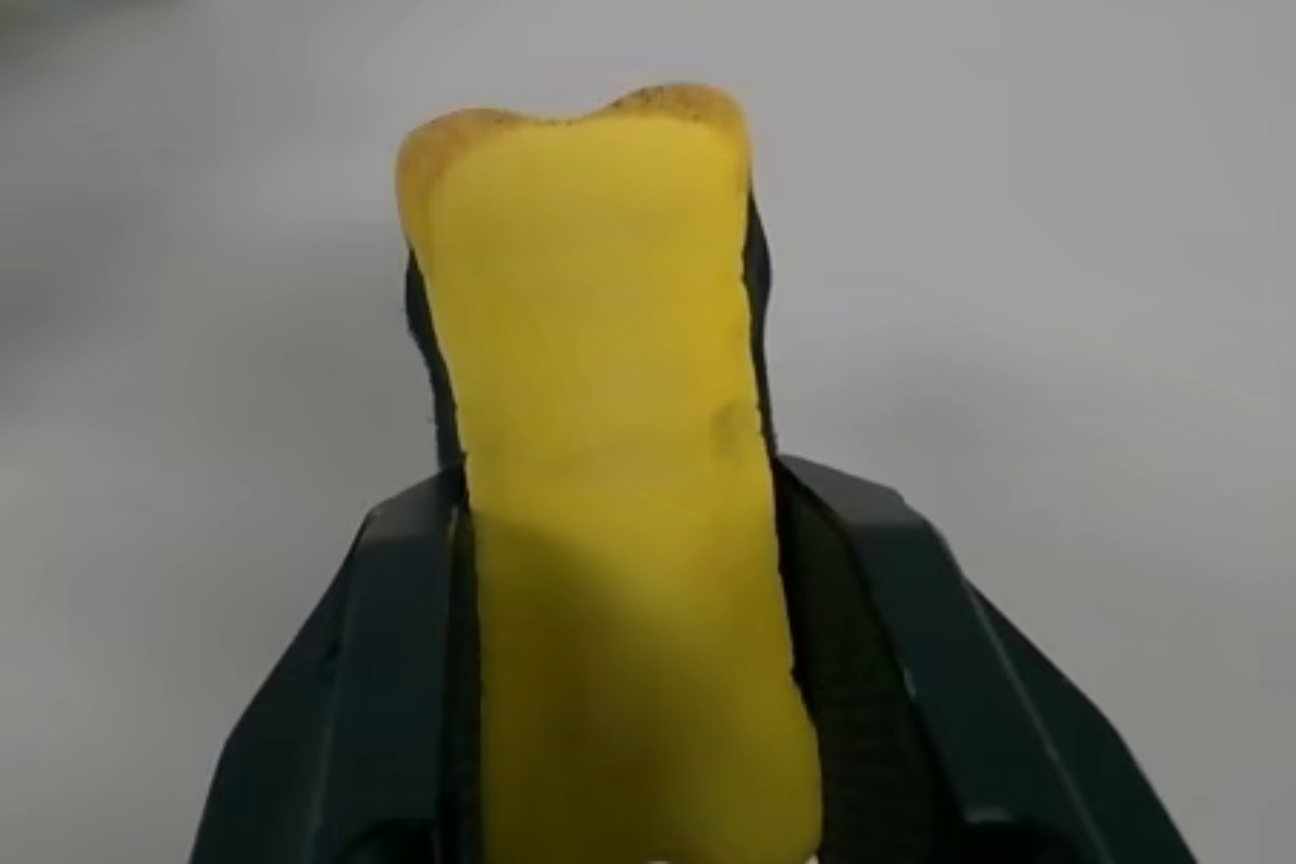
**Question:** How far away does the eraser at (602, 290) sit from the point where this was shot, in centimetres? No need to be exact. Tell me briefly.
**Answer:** The eraser at (602, 290) is at a depth of 9 centimetres.

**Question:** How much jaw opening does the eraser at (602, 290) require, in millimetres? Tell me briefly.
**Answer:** Measured across, the eraser at (602, 290) comes to 23 millimetres.

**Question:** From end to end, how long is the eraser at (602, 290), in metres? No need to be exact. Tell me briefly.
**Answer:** In the real world, the longest dimension of the eraser at (602, 290) is about 0.06 metres.

